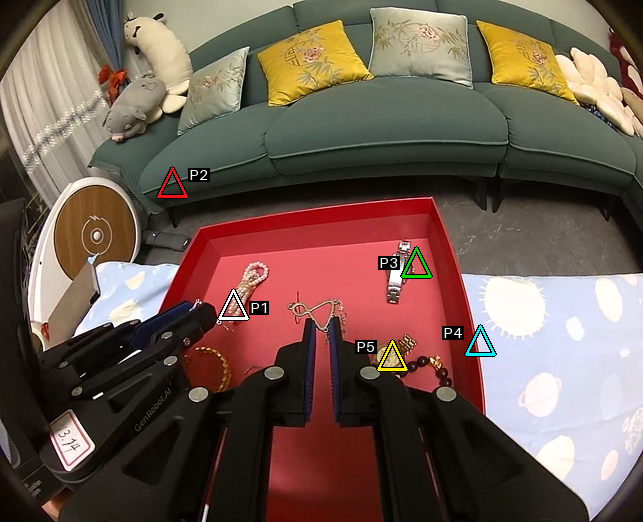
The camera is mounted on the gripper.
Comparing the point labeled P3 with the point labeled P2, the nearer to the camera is the point labeled P3.
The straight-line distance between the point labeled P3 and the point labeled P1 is 17 centimetres.
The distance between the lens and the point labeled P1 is 21 centimetres.
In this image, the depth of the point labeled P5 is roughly 15 centimetres.
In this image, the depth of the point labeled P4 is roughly 15 centimetres.
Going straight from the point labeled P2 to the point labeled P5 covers 98 centimetres.
